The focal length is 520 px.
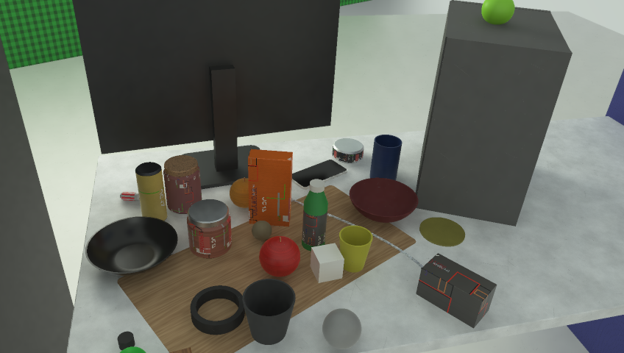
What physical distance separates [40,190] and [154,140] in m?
0.393

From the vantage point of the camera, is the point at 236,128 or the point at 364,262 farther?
the point at 236,128

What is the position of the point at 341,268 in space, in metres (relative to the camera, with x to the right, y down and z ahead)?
(0.057, 0.178, 1.021)

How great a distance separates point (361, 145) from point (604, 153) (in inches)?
28.75

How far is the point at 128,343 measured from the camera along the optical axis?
86.0cm

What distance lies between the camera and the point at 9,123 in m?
1.191

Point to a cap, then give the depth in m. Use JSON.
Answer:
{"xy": [126, 340], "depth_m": 0.862}

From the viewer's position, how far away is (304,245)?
3.625ft

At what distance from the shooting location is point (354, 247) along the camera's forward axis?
100.7 cm

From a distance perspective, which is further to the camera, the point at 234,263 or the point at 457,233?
the point at 457,233

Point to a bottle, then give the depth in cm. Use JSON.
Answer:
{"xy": [314, 215], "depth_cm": 105.2}

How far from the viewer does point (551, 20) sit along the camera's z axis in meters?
1.181

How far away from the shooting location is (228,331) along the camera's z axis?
908 millimetres

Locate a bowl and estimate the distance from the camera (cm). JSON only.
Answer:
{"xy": [383, 199], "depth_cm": 126.6}

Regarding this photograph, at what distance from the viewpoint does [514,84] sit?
1.047 metres

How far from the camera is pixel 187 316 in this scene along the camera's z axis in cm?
93.5

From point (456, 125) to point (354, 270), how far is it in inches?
14.94

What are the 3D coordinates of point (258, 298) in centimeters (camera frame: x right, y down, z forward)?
(-9.3, 21.4, 91.6)

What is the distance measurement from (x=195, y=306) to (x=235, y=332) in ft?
0.279

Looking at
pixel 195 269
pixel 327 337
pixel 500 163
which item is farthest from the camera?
pixel 500 163

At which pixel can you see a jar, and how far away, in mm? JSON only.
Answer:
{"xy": [182, 183], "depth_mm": 1137}
